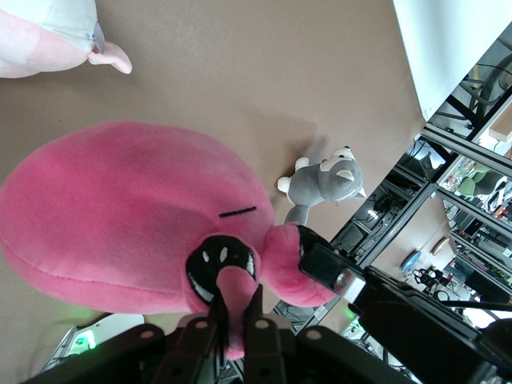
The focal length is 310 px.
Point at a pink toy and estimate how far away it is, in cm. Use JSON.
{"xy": [129, 216], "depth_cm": 17.7}
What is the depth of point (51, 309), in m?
0.599
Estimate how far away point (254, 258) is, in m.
0.156
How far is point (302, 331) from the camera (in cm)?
11.4
